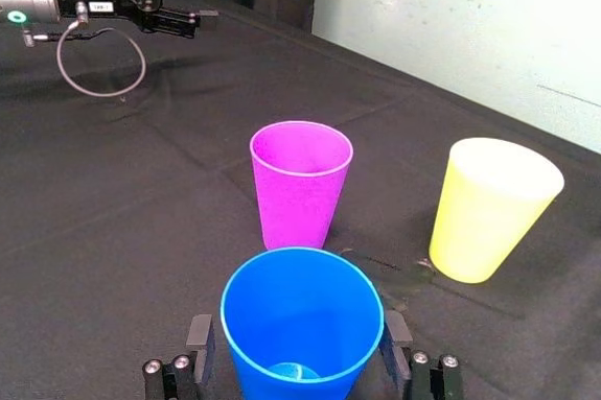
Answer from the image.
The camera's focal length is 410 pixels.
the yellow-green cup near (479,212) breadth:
5.6 cm
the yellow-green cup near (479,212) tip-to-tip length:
9.4 cm
